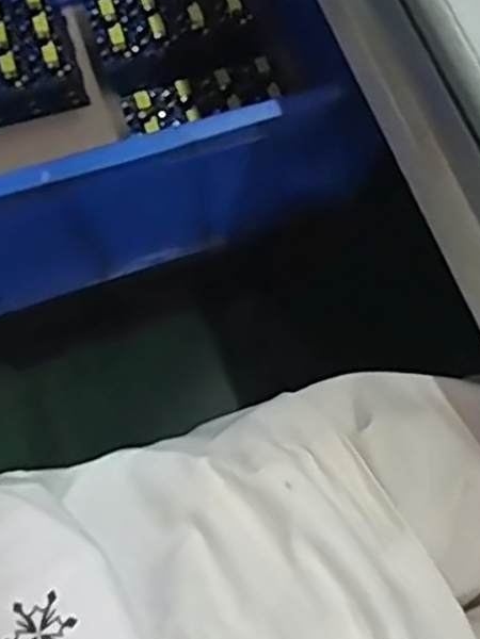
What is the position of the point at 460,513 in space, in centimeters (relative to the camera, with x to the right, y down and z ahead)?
(13.5, 11.8, 44.7)

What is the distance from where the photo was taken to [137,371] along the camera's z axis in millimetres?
1150

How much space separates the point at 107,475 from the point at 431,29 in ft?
1.015

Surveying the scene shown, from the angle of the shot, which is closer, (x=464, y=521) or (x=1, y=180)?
(x=464, y=521)

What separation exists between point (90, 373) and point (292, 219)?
385mm

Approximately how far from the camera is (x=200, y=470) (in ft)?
1.443

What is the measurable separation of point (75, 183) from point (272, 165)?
22.6 centimetres

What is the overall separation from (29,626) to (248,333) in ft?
2.707

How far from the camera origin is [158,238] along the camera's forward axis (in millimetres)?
791

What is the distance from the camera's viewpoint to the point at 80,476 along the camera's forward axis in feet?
1.442

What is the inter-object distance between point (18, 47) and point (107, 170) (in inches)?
14.15

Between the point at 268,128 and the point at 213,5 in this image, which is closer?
the point at 268,128

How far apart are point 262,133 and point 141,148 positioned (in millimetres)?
108

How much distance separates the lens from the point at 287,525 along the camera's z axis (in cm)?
41.4

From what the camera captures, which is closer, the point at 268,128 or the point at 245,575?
the point at 245,575

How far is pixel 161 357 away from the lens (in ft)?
3.768

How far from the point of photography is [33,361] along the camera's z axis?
111.5cm

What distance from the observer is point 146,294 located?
1121mm

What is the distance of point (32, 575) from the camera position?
13.36 inches

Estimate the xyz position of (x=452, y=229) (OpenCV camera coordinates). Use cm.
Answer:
(13.9, -5.9, 46.5)

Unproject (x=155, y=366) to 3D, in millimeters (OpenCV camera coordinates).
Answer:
(-129, 71, 1151)

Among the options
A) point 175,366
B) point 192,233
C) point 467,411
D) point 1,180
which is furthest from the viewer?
point 175,366

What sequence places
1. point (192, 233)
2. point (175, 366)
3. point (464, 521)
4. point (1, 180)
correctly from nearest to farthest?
point (464, 521) → point (1, 180) → point (192, 233) → point (175, 366)
